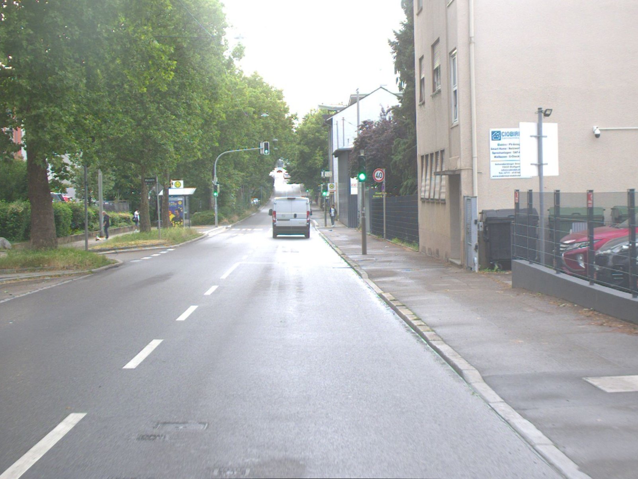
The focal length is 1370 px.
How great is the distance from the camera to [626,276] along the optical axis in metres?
17.7

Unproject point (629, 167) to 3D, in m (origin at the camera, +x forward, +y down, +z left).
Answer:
(33.10, -1.74, -7.50)

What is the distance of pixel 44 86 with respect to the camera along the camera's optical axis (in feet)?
110

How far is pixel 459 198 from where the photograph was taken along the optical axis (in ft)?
119

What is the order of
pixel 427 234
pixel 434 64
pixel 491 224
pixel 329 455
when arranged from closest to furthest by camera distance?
1. pixel 329 455
2. pixel 491 224
3. pixel 434 64
4. pixel 427 234

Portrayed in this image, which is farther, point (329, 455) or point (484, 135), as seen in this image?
point (484, 135)

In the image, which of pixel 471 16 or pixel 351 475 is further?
pixel 471 16

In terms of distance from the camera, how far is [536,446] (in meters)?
9.07

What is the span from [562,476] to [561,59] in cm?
2601

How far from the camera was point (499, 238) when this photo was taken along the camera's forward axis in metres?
32.2

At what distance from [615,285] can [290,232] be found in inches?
2193

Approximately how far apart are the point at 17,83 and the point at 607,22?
1650cm

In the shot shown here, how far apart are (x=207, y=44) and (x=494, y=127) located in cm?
2975

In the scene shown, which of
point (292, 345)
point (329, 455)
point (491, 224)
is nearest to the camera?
point (329, 455)

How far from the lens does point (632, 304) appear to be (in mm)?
17222

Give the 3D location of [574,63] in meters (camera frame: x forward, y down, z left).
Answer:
(33.01, -4.21, -6.17)

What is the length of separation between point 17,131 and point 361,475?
94.0 feet

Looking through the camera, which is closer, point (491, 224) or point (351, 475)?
point (351, 475)

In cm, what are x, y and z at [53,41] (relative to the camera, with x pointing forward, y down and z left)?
(3252, -469, 632)

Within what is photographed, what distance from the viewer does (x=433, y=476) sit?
8.19 meters

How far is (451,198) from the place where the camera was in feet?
126

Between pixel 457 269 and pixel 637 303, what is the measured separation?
55.2 feet

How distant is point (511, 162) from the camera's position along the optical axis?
33.1 meters
